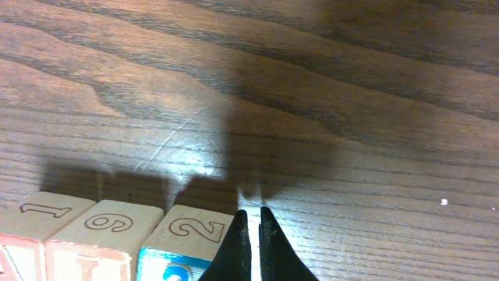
Does the block near [35, 218] sit on the left-hand side of the gripper in this picture? Reply YES or NO.
=> YES
